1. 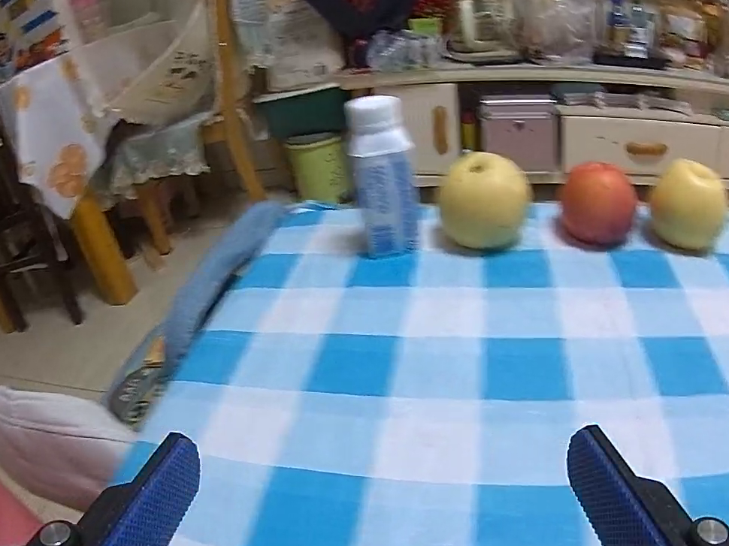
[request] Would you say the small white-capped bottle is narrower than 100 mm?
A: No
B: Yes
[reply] B
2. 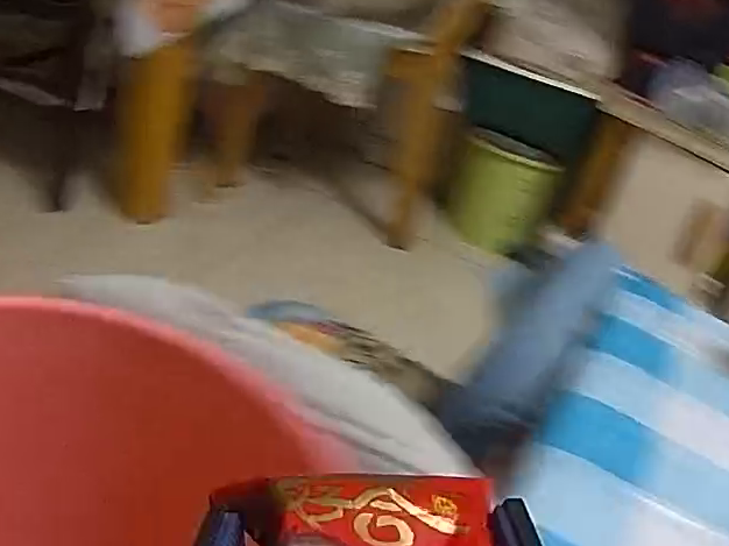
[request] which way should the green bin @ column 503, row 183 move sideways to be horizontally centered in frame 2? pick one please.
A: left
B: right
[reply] A
